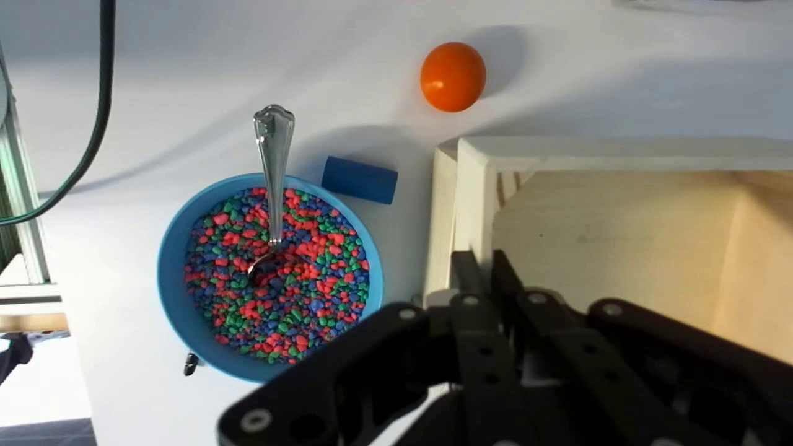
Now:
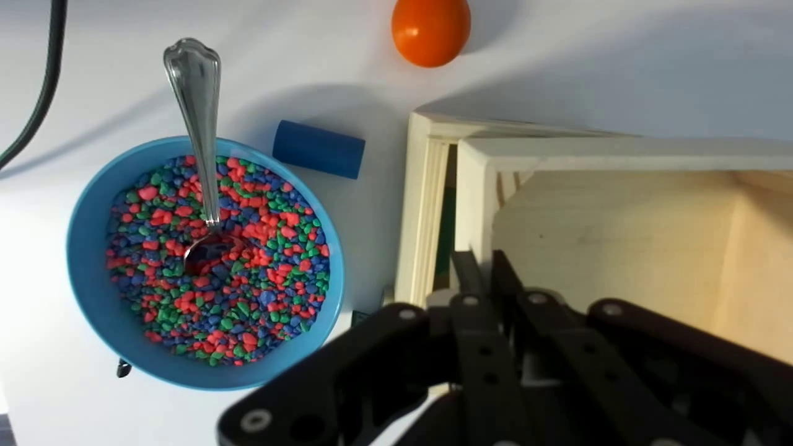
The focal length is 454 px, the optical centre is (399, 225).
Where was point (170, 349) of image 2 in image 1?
[235, 350]
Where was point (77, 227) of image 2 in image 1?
[167, 246]
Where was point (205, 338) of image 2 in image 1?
[265, 340]
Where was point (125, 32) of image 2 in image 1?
[201, 86]
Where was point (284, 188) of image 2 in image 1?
[331, 213]
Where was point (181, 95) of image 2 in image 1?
[264, 146]
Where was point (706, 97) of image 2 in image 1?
[692, 130]
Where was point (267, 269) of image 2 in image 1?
[317, 281]
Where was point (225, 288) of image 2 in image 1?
[281, 298]
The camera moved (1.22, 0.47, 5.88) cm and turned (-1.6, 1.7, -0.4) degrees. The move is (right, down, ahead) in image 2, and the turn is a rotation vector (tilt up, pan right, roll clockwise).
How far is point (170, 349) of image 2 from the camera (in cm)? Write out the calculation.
In image 1: (235, 350)
Lens distortion: small
With the camera's turn undone = (235, 350) rotated by (1.6, -1.7, 0.4) degrees = (220, 337)
Disparity in x = 220 − 170 = 50 px
Pixels from centre = 220 − 399 = -179 px
Depth = (focal length × move right − pixels from centre × move ahead) / disparity = (454 × 1.22 − (-179) × 5.88) / 50 = (553.88 − (-1052.52)) / 50 = 1606.4 / 50 = 32.1 cm
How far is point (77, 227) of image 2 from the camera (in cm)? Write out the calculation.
In image 1: (167, 246)
Lens distortion: small
With the camera's turn undone = (167, 246) rotated by (1.6, -1.7, 0.4) degrees = (150, 232)
Disparity in x = 150 − 77 = 73 px
Pixels from centre = 150 − 399 = -249 px
Depth = (focal length × move right − pixels from centre × move ahead) / disparity = (454 × 1.22 − (-249) × 5.88) / 73 = (553.88 − (-1464.12)) / 73 = 2018 / 73 = 27.6 cm
